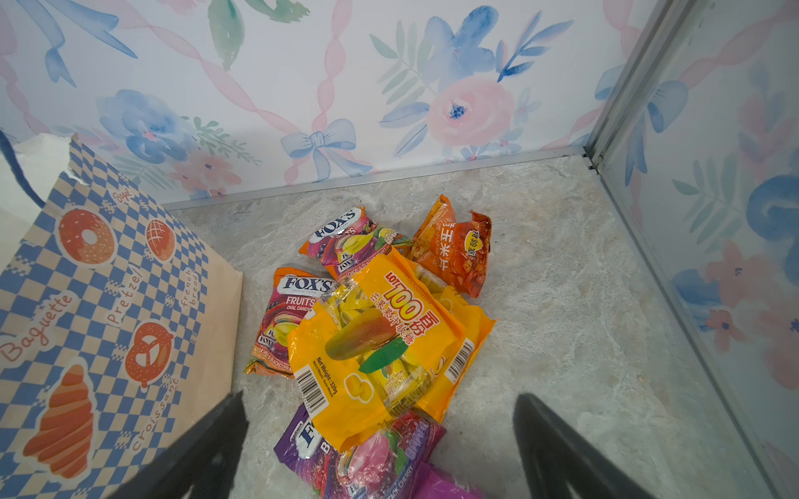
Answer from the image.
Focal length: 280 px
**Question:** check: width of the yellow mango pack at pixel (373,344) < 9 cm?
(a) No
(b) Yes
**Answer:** a

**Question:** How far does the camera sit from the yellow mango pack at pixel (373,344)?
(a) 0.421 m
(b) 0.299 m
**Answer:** b

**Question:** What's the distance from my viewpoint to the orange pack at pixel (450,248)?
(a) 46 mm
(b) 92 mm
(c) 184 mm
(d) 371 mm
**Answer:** d

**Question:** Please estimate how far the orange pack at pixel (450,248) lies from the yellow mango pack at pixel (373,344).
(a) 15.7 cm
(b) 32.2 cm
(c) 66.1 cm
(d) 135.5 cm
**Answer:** a

